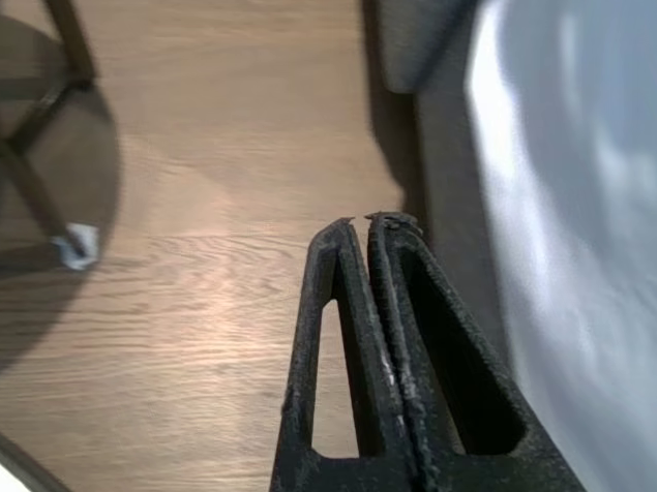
Q1. How far is the spot at pixel (x=651, y=126) from where the picture was taken?
A: 11.8 inches
B: 17.8 inches
A1. A

Q2. Depth to the spot at pixel (x=225, y=214), please.
A: 21.6 inches
B: 50.4 inches
C: 33.0 inches
D: 77.1 inches
A2. C

Q3. Find the depth of the spot at pixel (x=188, y=427).
A: 30.0 inches
B: 53.9 inches
C: 96.7 inches
D: 173.7 inches
A3. A

